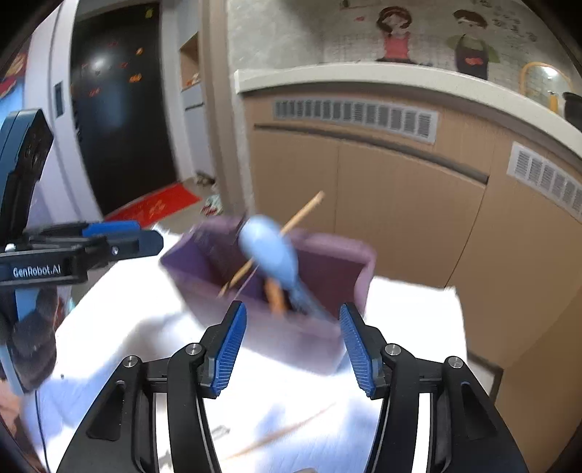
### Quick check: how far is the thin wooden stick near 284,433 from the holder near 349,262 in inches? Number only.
6.7

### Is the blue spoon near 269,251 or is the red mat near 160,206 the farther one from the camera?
red mat

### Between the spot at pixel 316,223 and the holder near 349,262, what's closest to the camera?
holder near 349,262

